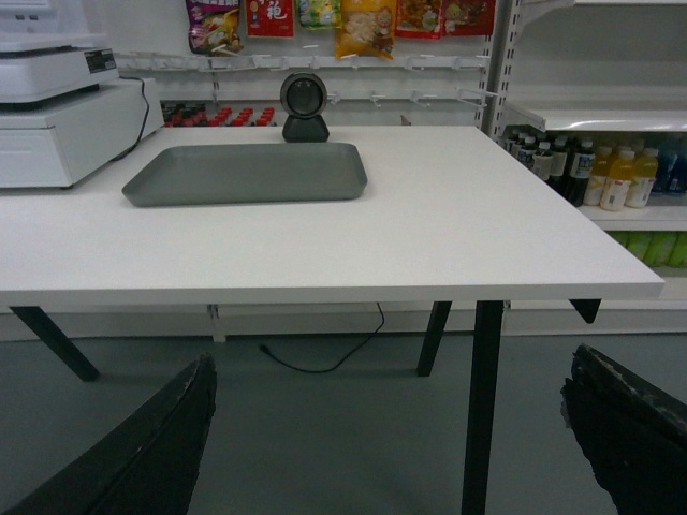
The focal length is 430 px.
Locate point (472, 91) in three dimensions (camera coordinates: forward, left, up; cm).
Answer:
(146.1, -41.4, 59.4)

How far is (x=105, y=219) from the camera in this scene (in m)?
0.569

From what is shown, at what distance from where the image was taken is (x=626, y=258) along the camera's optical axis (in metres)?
0.486

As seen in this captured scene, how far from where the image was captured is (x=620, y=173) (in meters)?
1.337

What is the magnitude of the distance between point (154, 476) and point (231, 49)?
58.85 inches

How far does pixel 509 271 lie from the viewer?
1.509ft

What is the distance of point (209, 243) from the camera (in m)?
0.513

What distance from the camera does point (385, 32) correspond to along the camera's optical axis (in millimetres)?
1326

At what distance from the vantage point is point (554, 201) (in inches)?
25.05

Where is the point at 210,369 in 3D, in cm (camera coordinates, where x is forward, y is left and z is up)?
(9.5, 3.1, -2.3)

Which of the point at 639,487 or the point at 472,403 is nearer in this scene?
the point at 639,487

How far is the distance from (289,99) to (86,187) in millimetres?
403

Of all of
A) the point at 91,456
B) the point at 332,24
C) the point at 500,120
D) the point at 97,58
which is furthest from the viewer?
the point at 500,120

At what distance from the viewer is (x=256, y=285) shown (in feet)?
1.413

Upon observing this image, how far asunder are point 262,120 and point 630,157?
1123 millimetres

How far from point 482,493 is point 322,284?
64.2cm

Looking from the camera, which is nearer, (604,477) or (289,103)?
(604,477)
